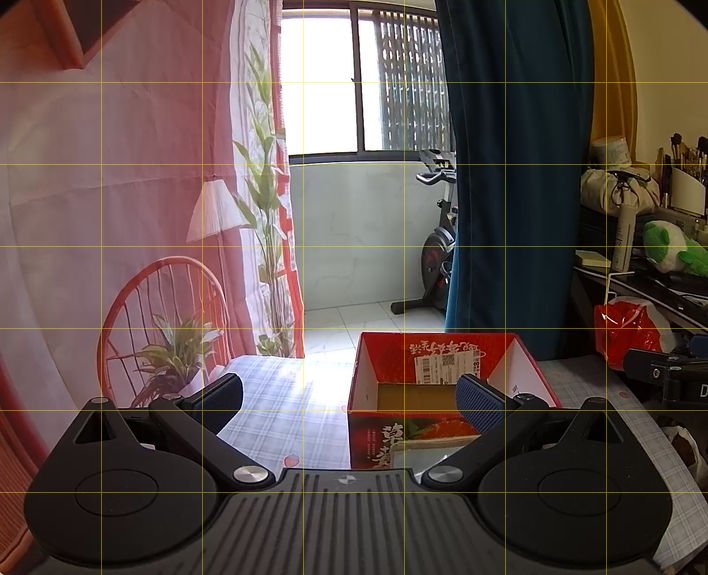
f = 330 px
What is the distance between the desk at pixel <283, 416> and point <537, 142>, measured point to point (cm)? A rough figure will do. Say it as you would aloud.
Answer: Seventy-two centimetres.
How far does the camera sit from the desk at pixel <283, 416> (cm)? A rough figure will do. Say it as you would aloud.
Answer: Fifty-eight centimetres.
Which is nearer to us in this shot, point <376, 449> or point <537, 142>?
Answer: Point <376, 449>.
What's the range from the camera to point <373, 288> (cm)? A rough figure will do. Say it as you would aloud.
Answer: Two hundred thirty-six centimetres.
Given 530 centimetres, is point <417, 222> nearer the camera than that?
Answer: Yes.
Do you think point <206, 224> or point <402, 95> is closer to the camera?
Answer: Point <206, 224>.
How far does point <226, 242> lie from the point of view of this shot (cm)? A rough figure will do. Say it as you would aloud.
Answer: Seventy-three centimetres.
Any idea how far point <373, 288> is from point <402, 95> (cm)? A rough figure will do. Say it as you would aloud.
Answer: One hundred forty-five centimetres.
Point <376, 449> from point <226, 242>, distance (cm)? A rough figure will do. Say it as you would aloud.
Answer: Fifty-six centimetres.
